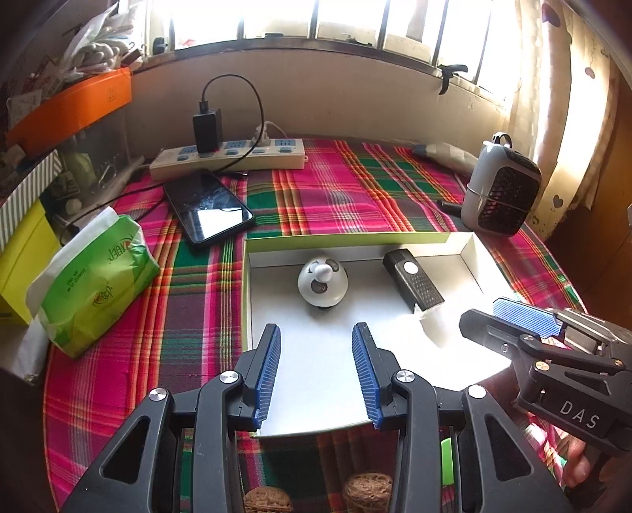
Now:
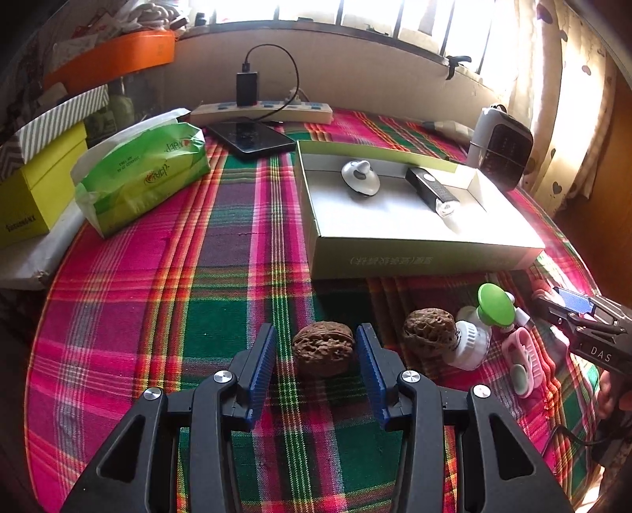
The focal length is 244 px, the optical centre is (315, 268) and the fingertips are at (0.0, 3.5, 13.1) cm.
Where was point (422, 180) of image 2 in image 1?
[401, 275]
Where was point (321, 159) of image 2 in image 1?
[276, 255]
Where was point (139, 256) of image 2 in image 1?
[107, 391]
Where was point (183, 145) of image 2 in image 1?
[125, 249]
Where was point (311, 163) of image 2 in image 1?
[264, 260]
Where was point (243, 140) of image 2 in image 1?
[197, 216]
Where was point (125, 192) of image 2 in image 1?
[78, 322]
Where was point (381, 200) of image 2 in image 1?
[348, 307]
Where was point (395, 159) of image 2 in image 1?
[371, 241]
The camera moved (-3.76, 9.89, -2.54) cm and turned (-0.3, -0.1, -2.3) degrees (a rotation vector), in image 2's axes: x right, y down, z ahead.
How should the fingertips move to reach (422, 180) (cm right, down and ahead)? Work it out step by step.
In image 1: (401, 275)
Lens distortion: too large to triangulate
Estimated depth ≈ 22.3 cm
Right of the camera ≈ 11.1 cm
Down from the camera ≈ -9.1 cm
From the fingertips = (right, down, depth) - fingertips = (11.1, -9.1, 22.3) - (0.0, 3.5, 13.1) = (11.1, -12.6, 9.2) cm
If I closed now, would that point be between the fingertips? no
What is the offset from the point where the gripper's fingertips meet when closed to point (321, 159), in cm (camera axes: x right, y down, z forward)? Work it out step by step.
In image 1: (276, 255)
Lens distortion: too large to triangulate
Estimated depth ≈ 23.2 cm
Right of the camera ≈ 0.6 cm
Down from the camera ≈ -11.2 cm
From the fingertips = (right, down, depth) - fingertips = (0.6, -11.2, 23.2) - (0.0, 3.5, 13.1) = (0.6, -14.7, 10.1) cm
If I closed now, would that point be between the fingertips? no
